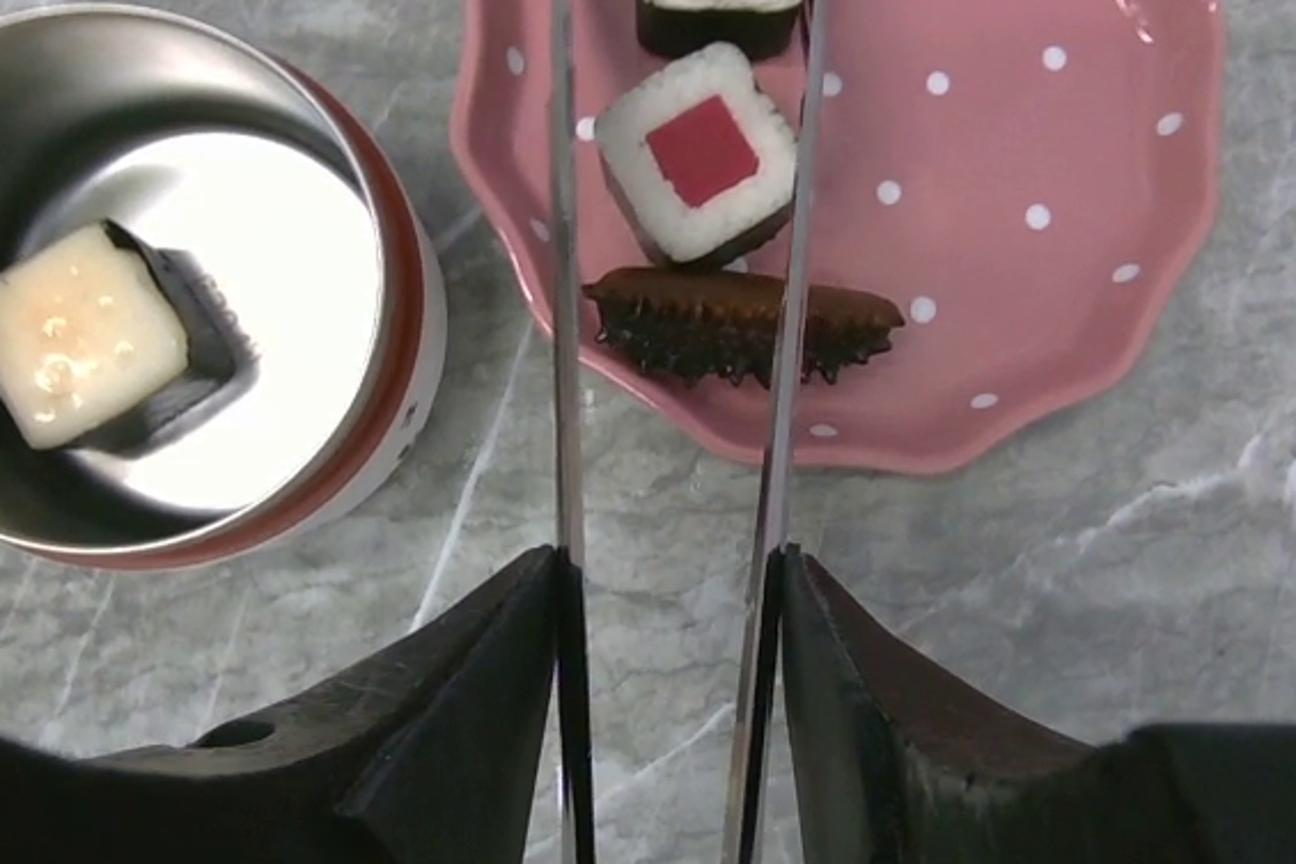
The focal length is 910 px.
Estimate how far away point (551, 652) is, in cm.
13.8
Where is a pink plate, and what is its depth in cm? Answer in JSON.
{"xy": [1049, 191], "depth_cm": 24.1}
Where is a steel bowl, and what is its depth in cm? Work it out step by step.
Location: (414, 351)
Endpoints: (197, 21), (197, 564)
Apparent span = 564 - 21 = 543 px
Physical span ≈ 10.9 cm
Depth = focal length * physical span / apparent span = 910 * 10.9 / 543 = 18.3 cm
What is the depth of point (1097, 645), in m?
0.25
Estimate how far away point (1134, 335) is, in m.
0.23
